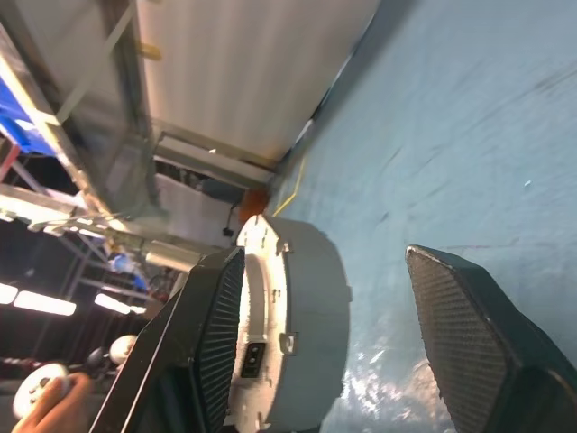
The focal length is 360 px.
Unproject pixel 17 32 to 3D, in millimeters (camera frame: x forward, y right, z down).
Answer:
(401, -302, -211)

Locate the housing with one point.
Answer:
[301, 334]

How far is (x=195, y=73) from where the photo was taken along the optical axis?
2.829 feet

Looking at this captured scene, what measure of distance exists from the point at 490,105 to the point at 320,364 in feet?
0.693

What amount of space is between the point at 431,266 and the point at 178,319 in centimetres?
6.2

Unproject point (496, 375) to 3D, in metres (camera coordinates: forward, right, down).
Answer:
(0.063, 0.038, 0.028)

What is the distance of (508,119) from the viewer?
0.209m

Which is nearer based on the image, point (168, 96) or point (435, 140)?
point (435, 140)

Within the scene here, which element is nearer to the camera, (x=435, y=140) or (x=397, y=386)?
(x=397, y=386)

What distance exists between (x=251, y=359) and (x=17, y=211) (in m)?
1.019

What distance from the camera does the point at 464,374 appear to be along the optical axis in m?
0.073

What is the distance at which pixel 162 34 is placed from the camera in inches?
31.06

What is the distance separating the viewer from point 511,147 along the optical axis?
0.200 meters

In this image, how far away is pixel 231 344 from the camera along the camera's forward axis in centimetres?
8.3

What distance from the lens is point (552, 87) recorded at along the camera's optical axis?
0.613ft

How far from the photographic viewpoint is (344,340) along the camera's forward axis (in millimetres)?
100

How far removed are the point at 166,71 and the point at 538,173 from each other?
875 millimetres

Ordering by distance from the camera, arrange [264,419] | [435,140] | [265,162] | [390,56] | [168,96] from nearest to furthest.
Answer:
[264,419] < [435,140] < [390,56] < [168,96] < [265,162]
